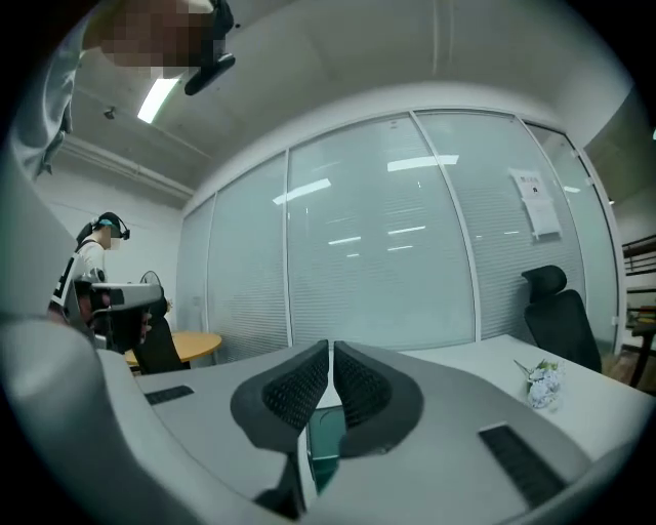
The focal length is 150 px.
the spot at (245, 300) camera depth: 118.3 cm
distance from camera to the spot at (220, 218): 150.1 cm
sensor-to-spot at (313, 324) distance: 94.7 cm
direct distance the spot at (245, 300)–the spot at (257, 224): 66.4 cm
